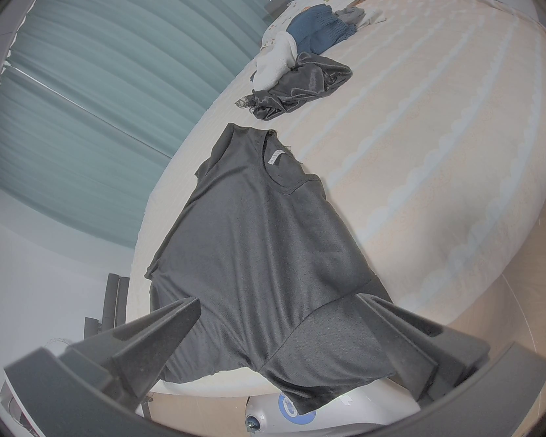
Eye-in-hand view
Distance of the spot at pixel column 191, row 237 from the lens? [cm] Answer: about 39.1 cm
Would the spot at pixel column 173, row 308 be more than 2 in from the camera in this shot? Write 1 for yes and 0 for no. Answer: 1
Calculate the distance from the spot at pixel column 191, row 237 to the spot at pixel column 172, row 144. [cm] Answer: about 150.8 cm
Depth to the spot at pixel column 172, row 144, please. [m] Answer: about 1.427 m
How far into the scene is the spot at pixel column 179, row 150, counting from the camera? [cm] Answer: about 108.2 cm
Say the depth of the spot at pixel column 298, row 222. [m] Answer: about 0.201 m
